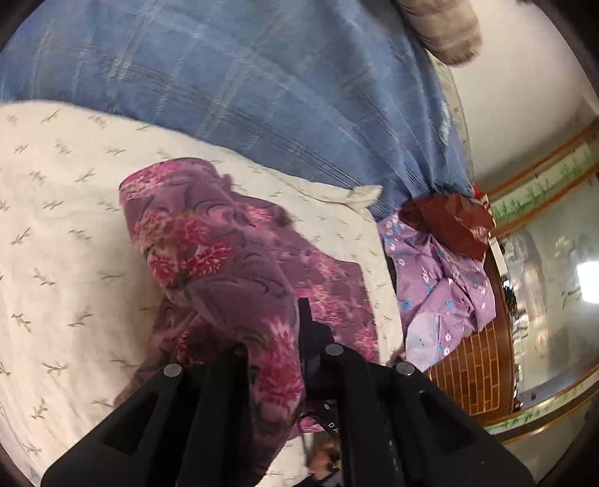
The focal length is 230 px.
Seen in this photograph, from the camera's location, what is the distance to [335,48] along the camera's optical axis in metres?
0.23

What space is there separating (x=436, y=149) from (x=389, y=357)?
547 millimetres

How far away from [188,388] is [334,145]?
1.341ft

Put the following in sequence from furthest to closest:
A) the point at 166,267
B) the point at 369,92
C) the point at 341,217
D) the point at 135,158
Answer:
the point at 341,217 > the point at 369,92 > the point at 135,158 > the point at 166,267

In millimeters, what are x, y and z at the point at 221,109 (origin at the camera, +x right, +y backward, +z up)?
(-87, -263, 180)

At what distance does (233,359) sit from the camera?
0.246ft

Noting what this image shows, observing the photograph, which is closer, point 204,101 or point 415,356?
point 204,101

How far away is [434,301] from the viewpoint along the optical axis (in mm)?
464

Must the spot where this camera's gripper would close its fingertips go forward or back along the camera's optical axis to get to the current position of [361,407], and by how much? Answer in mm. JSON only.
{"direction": "back", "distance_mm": 81}

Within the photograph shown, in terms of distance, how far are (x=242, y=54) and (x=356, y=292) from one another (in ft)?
1.27

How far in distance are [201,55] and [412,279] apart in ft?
1.93

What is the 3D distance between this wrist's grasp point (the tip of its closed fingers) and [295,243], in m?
0.16

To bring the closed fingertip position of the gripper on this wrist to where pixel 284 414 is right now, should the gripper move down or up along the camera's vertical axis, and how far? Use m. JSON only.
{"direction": "down", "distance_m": 0.028}

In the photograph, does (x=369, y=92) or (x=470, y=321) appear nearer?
(x=369, y=92)

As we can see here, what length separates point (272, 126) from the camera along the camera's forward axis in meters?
0.31

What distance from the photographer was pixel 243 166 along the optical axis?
0.32 meters

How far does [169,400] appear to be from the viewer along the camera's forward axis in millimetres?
51

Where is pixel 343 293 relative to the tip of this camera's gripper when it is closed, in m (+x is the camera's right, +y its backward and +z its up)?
(0.084, -0.196, -0.040)

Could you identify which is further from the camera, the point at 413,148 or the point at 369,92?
the point at 413,148

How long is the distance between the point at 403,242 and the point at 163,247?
640 millimetres

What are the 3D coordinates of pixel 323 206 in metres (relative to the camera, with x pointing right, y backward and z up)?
(0.071, -0.435, 0.072)

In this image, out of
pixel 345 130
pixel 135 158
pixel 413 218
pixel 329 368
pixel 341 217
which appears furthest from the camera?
pixel 413 218

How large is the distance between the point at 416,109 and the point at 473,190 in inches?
16.21

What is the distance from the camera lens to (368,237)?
1.604 ft

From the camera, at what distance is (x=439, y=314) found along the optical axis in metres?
0.46

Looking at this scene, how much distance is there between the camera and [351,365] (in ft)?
0.23

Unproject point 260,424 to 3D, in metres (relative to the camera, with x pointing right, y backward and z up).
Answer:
(-0.010, -0.067, -0.069)
